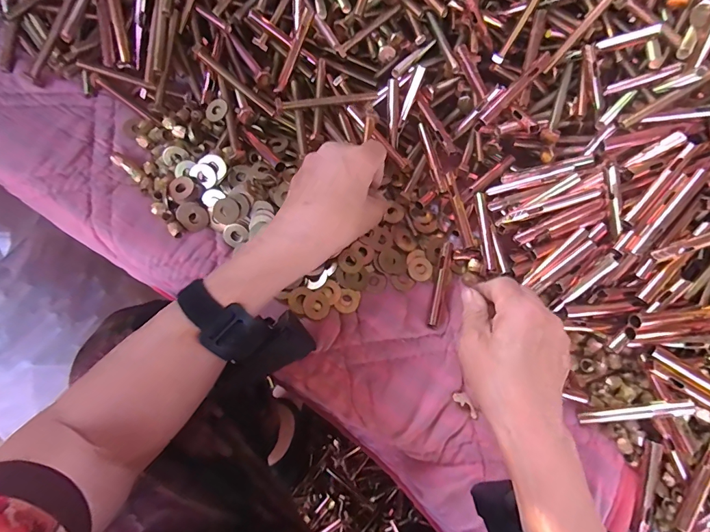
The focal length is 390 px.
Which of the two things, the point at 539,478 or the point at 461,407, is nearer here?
the point at 539,478

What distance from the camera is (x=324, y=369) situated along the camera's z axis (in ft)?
1.141

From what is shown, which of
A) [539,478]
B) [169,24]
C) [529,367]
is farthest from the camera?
[169,24]

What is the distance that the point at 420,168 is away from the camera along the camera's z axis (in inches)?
16.31

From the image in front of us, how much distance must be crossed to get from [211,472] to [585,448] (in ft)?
1.079

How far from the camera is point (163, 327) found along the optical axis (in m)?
0.271

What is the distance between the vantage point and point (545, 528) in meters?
0.230

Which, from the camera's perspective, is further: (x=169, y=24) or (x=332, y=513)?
(x=332, y=513)

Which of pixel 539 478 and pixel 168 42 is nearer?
pixel 539 478

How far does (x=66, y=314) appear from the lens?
1.957 feet

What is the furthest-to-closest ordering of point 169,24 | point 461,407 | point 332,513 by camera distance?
point 332,513 > point 169,24 > point 461,407

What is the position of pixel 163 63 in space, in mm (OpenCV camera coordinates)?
(-191, -202, 388)

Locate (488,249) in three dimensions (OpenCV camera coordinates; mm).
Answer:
(131, -16, 384)

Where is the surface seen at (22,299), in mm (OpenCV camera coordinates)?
(-460, 47, 542)

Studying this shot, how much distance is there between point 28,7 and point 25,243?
294mm

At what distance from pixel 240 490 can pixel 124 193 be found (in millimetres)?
300

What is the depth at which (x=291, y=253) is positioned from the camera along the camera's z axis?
0.286 m

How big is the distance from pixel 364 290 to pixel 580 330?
0.202 meters

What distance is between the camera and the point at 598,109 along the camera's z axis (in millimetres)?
373

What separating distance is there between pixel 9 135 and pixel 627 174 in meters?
0.571

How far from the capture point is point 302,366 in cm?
34.9

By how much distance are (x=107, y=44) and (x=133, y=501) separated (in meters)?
0.414

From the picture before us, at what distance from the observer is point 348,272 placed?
37.0 cm
